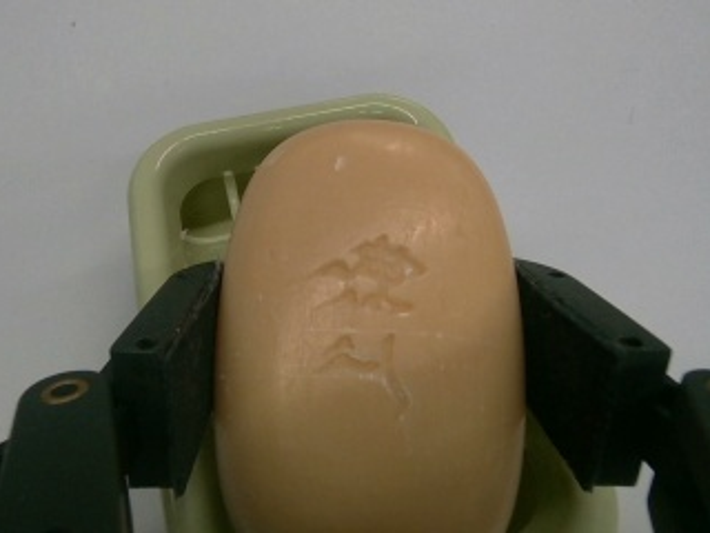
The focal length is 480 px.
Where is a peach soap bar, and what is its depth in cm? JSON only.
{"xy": [369, 385], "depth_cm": 6.8}
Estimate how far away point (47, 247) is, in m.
0.14
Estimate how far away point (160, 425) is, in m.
0.07
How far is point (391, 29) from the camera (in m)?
0.19
